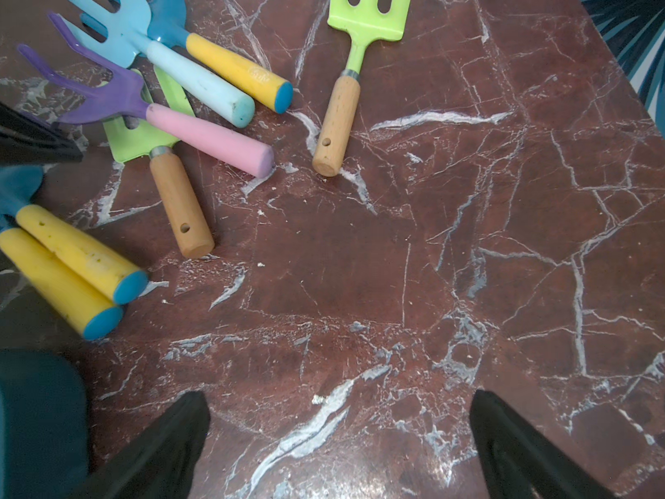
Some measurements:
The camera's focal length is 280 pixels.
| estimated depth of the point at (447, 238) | 22.6 centimeters |
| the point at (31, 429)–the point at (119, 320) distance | 6.9 centimeters |
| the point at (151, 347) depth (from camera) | 20.8 centimeters |
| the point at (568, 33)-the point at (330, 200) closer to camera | The point at (330, 200) |
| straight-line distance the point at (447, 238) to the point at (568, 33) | 24.4 centimeters |
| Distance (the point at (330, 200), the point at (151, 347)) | 17.0 centimeters |
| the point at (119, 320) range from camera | 20.8 centimeters |
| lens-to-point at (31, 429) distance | 15.2 centimeters |
